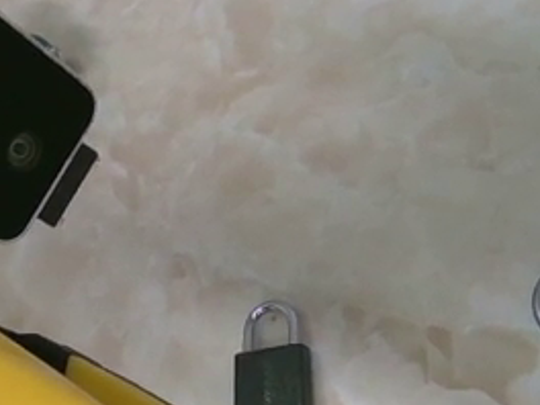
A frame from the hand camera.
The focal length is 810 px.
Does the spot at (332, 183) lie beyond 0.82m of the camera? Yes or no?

no

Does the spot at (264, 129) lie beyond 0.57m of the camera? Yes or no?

no

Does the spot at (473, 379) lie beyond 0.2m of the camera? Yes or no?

yes

